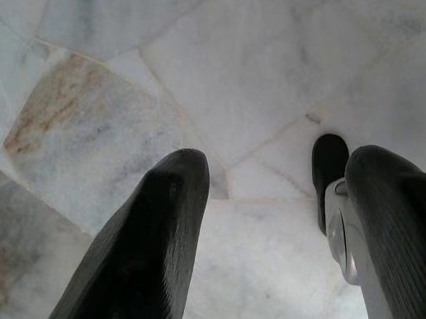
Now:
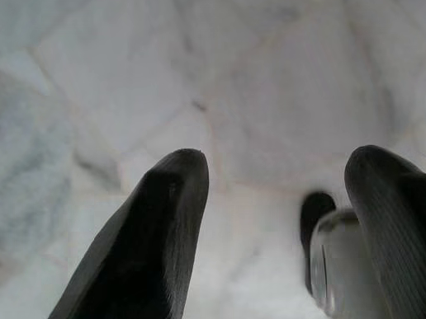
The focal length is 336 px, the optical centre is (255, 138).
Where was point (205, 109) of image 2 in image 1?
[318, 122]
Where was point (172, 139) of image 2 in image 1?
[283, 151]
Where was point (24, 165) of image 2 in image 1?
[133, 167]
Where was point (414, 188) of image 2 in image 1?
on the gripper
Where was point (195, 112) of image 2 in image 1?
[307, 124]
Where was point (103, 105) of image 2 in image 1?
[213, 111]
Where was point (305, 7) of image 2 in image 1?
out of view
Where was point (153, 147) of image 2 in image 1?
[263, 157]
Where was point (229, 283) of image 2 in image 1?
[335, 298]
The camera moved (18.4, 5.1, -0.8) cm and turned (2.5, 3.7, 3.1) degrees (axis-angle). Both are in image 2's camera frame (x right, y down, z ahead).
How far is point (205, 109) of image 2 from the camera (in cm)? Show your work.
Same point in image 1: (318, 122)
Lens distortion: small
With the camera's turn undone = (318, 122) rotated by (-2.5, -3.7, -3.1) degrees = (295, 134)
Disparity in x = 295 - 205 = 90 px
Pixels from centre = 295 - 255 = 40 px
Depth = (focal length * move right - pixels from centre * move ahead) / disparity = (336 * 18.4 - 40 * (-0.8)) / 90 = (6182.4 - (-32)) / 90 = 6214.4 / 90 = 69.0 cm
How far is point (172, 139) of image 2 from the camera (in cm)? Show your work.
Same point in image 1: (283, 151)
Lens distortion: small
With the camera's turn undone = (283, 151) rotated by (-2.5, -3.7, -3.1) degrees = (262, 165)
Disparity in x = 262 - 172 = 90 px
Pixels from centre = 262 - 255 = 7 px
Depth = (focal length * move right - pixels from centre * move ahead) / disparity = (336 * 18.4 - 7 * (-0.8)) / 90 = (6182.4 - (-5.6)) / 90 = 6188 / 90 = 68.8 cm
